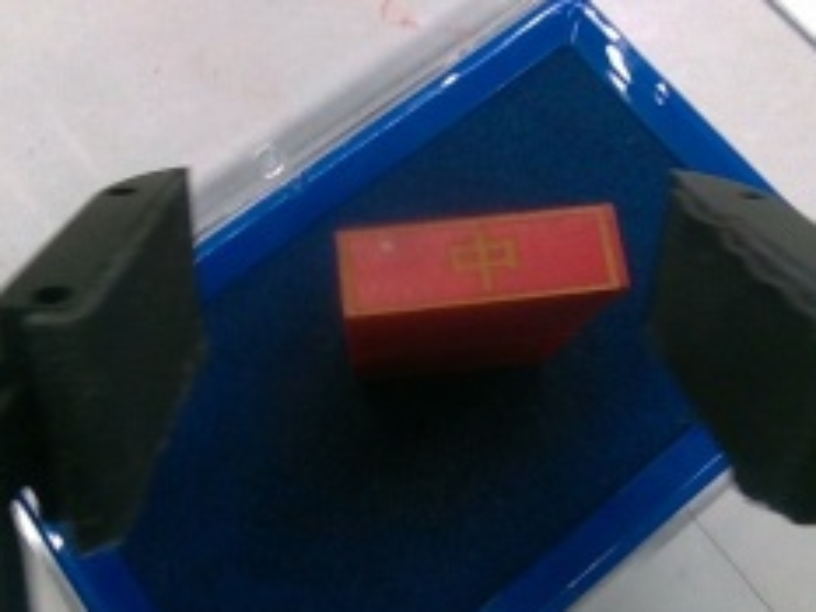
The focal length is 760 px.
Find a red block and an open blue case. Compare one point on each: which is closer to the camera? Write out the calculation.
Red block: at (481, 285), depth ≈ 9.3 cm
Open blue case: at (611, 533), depth ≈ 11.7 cm
Compare the depths: 9.3 < 11.7
Closer: red block
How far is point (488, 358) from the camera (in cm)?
12.1
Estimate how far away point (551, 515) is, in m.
0.12
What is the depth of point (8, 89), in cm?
15.5
